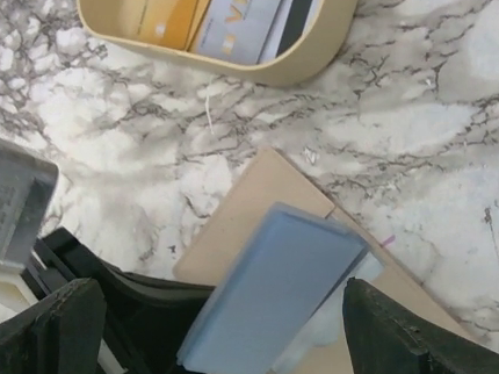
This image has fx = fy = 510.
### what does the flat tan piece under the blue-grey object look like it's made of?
It looks like cardboard.

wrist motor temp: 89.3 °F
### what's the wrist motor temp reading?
The wrist motor temperature reads 89.3 °F.

### you're the gripper. is the tray at pixel [280, 67] less than 20 cm from your fingertips?
yes

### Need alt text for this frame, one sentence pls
Wrist-camera view of a dark gripper at a blue-grey block-like object lying on tan cardboard-like material, with a cream container of cards nearby.

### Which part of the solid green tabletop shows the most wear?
The tabletop isn't solid green; it's white with grey marble-style veining.

